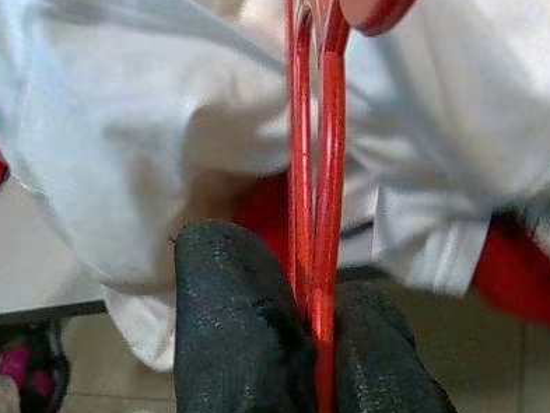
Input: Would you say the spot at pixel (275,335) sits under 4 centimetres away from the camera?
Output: no
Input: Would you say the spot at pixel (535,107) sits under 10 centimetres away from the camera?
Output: no
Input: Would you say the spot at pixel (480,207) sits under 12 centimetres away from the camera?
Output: no
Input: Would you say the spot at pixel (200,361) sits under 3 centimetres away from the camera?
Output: no
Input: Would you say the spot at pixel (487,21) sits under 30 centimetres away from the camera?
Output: yes
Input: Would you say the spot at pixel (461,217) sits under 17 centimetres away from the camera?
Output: no
